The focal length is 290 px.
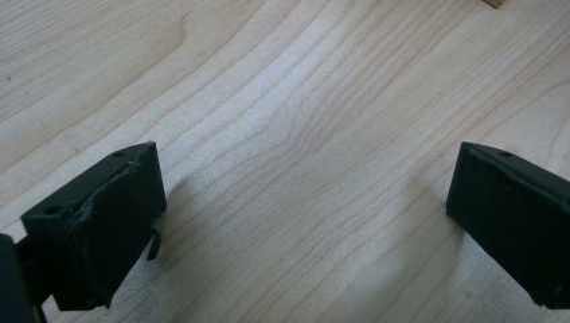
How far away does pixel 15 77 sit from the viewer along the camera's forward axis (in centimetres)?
11.3

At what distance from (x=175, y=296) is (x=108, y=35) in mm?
109

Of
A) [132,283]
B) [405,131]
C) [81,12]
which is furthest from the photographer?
[81,12]

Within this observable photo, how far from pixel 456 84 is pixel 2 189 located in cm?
16.7

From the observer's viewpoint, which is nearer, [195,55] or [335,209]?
[335,209]

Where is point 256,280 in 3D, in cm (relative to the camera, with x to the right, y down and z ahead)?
(-0.9, 3.5, 8.6)

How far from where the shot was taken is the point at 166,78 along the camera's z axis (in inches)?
4.48

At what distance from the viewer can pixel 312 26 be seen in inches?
4.92

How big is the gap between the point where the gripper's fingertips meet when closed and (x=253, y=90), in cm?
3.6

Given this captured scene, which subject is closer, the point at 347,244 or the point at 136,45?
the point at 347,244

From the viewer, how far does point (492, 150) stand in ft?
0.251

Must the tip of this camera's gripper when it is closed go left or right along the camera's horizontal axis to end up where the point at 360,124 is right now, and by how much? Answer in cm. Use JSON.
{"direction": "right", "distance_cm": 1.8}

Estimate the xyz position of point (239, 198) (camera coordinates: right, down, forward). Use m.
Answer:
(-0.015, 0.012, 0.096)

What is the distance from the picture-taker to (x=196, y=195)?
0.096 meters

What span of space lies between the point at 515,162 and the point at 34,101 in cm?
15.7

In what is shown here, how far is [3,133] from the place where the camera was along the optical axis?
0.103m

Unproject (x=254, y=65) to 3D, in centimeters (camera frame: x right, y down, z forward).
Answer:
(-1.2, -3.9, 11.7)

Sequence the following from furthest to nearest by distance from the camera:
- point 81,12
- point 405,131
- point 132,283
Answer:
point 81,12 > point 405,131 > point 132,283

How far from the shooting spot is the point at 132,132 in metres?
0.104

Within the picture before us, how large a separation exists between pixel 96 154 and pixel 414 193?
0.110 meters

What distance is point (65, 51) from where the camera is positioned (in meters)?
0.118

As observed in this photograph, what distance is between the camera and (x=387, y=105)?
11.0cm

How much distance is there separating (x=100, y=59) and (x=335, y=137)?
9.9cm

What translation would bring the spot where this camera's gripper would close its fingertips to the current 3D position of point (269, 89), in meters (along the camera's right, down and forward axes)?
(-0.016, -0.030, 0.001)

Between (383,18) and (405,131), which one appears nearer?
(405,131)

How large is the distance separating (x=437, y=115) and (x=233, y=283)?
0.093 meters

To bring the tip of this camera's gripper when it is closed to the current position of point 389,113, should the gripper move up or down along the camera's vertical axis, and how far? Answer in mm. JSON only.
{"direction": "up", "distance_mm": 20}
